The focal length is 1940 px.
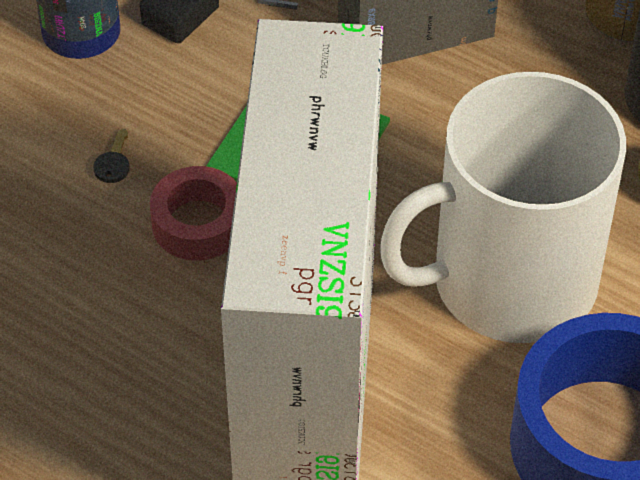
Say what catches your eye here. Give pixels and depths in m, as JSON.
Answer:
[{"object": "key", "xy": [113, 161], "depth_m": 1.090}]

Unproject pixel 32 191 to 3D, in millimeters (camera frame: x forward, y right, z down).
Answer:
(1082, -160, -27)

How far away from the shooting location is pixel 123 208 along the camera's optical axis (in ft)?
3.525

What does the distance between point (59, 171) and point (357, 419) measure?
0.309m

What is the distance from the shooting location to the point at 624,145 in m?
0.953

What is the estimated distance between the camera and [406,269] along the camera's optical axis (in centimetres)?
99.8

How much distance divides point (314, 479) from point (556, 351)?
0.480 feet

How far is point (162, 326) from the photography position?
1.027 metres

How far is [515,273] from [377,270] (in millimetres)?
102

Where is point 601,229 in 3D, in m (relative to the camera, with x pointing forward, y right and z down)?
(0.968, 0.141, -0.005)

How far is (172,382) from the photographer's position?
1.006 metres

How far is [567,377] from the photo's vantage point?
99.5 cm

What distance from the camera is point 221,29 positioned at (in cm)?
115.6

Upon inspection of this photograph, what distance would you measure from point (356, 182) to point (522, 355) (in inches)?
8.69

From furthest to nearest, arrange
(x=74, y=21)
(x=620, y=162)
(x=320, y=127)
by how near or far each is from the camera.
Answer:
1. (x=74, y=21)
2. (x=620, y=162)
3. (x=320, y=127)

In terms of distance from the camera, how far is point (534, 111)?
3.287 feet

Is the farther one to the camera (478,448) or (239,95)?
(239,95)
